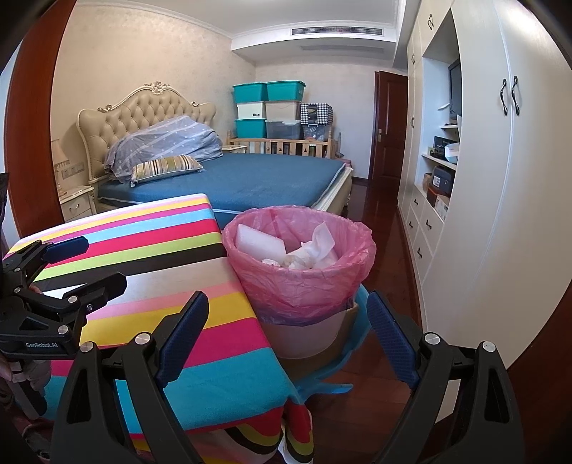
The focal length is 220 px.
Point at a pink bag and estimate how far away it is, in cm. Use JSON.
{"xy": [289, 297], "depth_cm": 25.5}
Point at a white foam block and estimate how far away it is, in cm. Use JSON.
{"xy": [253, 242], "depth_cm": 36.1}
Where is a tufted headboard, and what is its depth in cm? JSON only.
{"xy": [152, 104], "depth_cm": 178.6}
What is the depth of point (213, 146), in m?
2.218
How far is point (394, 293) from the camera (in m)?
1.304
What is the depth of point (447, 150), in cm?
116.0
